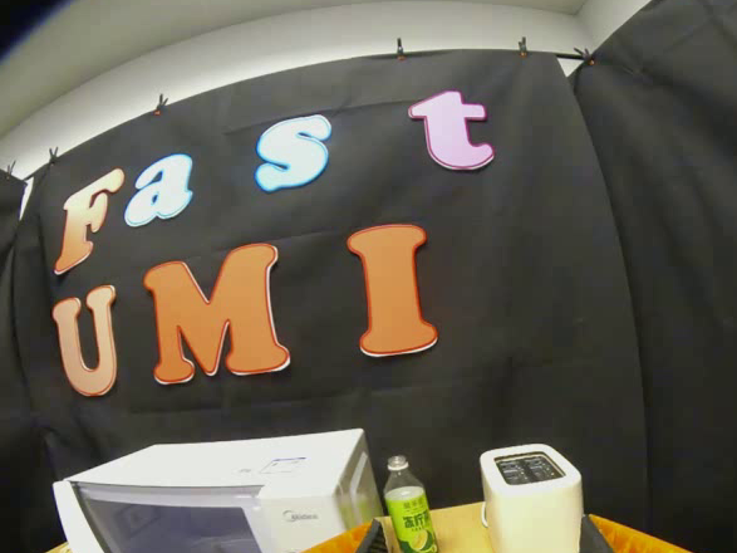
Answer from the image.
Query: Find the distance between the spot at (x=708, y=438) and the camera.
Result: 52.0 cm.
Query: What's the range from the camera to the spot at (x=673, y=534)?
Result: 52.7 cm.
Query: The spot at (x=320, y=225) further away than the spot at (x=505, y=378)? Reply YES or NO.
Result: YES.
